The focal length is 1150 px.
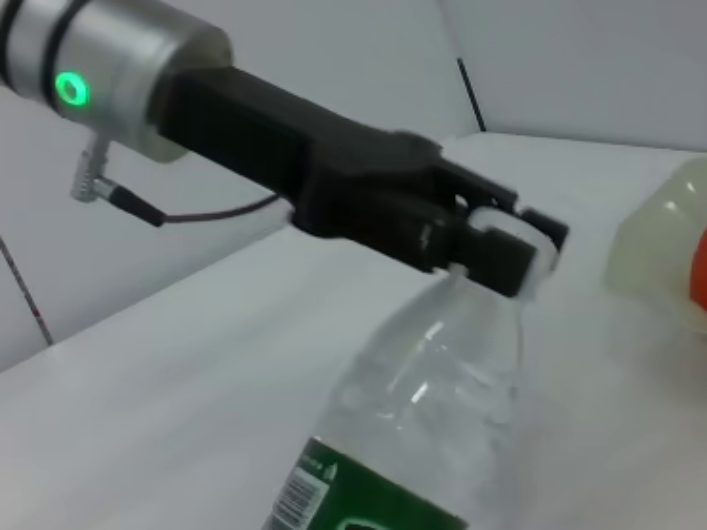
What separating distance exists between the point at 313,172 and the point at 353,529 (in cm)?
11.0

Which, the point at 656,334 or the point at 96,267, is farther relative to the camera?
the point at 96,267

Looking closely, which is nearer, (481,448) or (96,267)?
(481,448)

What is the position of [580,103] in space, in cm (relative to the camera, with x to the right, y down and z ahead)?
(17.0, -12.1, 85.6)

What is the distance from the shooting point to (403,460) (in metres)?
0.358

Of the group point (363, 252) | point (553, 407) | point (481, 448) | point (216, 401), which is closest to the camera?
point (481, 448)

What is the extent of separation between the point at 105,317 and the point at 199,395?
0.795 ft

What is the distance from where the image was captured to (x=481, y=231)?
0.369 metres

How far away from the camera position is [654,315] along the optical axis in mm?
579

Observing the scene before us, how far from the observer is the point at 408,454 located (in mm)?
359

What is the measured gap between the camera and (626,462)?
1.540 ft

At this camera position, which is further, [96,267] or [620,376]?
[96,267]

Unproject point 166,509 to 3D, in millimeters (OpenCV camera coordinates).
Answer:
(-92, 120, 579)

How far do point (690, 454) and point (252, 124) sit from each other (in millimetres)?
221

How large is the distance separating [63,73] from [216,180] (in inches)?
20.44

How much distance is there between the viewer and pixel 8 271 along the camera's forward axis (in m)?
0.873

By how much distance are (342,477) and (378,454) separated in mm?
13

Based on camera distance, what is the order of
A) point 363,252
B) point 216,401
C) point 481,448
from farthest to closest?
point 363,252, point 216,401, point 481,448

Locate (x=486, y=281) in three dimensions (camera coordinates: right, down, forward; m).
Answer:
(0.042, 0.005, 0.366)

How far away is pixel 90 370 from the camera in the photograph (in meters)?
0.808

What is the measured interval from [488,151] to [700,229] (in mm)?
400

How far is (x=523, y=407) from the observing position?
1.774ft

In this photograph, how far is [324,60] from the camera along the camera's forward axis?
3.063ft
